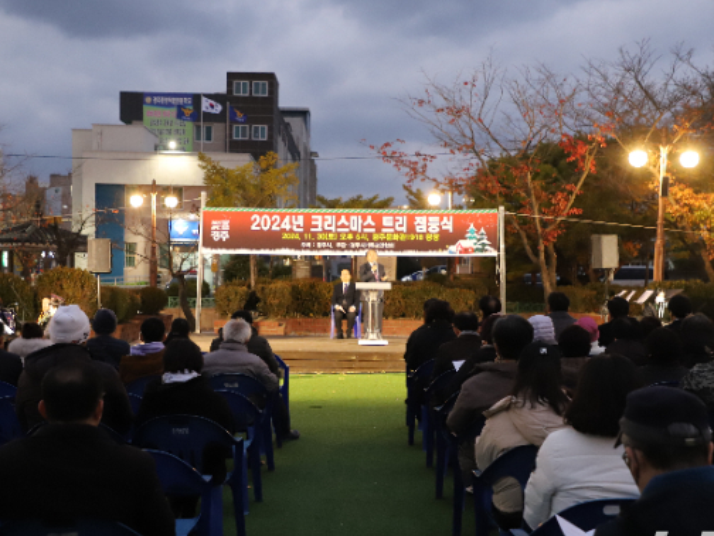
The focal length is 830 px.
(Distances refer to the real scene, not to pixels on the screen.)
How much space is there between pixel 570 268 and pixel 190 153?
2391 cm

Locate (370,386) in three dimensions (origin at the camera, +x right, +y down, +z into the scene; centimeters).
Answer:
(19, 171, 1196)

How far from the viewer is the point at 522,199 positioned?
2824 cm

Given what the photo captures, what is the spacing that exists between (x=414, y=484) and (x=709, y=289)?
18185 millimetres

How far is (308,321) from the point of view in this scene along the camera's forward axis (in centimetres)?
1949

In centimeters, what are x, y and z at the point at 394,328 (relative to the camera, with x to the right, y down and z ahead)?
(86, 139, 1903)

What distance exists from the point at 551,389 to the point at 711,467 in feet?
6.16

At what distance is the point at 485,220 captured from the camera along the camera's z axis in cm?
1680

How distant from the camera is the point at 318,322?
19.4 metres

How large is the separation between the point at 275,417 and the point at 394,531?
2551mm

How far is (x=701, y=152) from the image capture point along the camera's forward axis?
28.0 metres

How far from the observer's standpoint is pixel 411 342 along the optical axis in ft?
25.6

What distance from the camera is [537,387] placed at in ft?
12.1

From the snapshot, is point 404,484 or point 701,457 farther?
point 404,484

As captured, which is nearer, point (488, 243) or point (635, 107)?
point (488, 243)

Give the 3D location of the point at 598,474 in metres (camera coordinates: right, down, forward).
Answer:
(0.82, 0.70, 2.78)

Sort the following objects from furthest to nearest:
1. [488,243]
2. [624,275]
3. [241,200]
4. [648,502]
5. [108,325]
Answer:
[624,275]
[241,200]
[488,243]
[108,325]
[648,502]

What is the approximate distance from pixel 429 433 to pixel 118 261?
43410 millimetres

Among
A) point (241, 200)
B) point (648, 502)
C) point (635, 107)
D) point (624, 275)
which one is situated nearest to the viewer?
point (648, 502)

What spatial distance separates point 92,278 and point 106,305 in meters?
0.72

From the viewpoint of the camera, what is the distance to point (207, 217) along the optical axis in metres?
17.0

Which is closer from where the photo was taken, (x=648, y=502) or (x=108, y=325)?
(x=648, y=502)

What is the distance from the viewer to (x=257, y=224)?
1697cm
